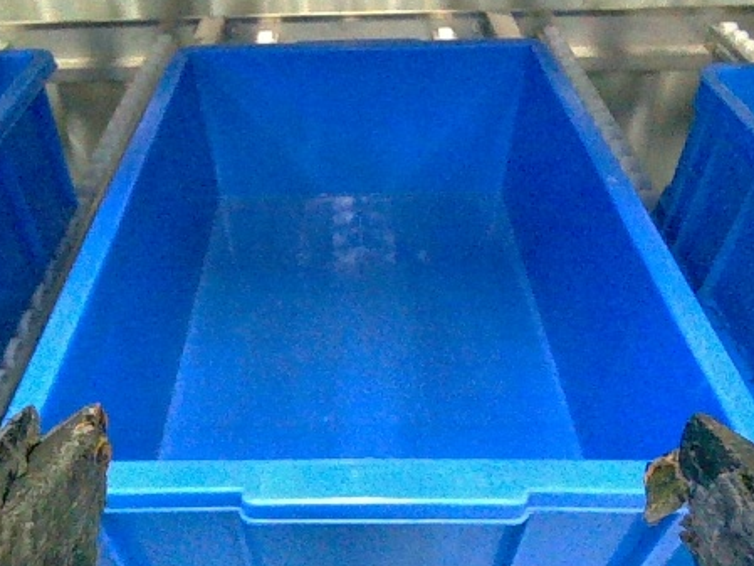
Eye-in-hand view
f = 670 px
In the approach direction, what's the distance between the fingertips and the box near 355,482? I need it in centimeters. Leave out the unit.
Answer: 13.6
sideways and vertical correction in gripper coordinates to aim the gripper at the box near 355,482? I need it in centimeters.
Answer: 0.1 left, 15.6 down
